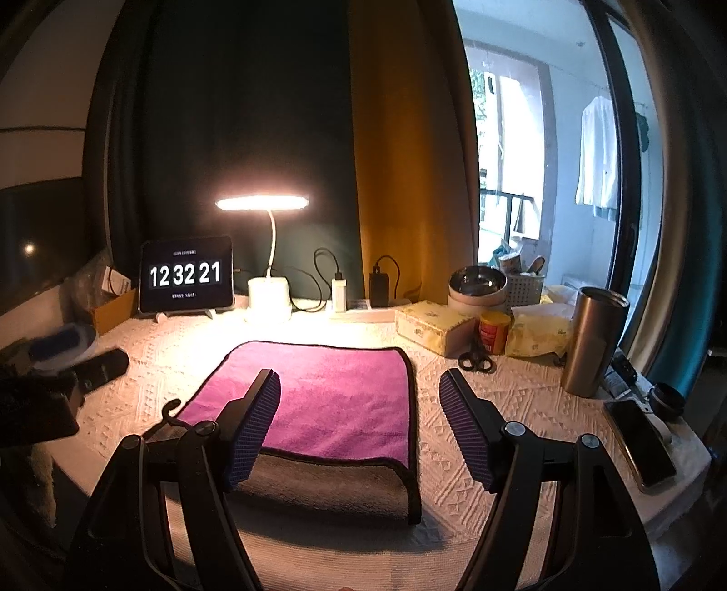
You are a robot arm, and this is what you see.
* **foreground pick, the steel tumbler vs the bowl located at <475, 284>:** The steel tumbler.
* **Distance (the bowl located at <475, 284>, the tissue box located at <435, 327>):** 0.162 metres.
